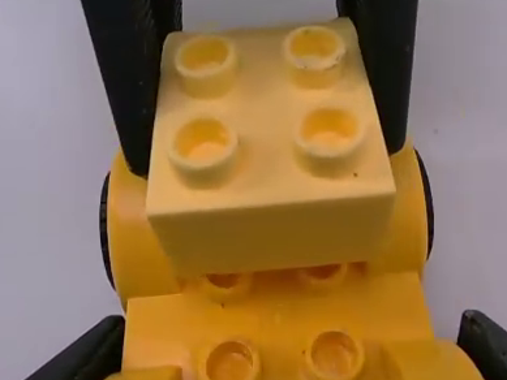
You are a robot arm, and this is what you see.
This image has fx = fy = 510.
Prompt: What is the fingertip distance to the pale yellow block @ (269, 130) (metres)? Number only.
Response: 0.044

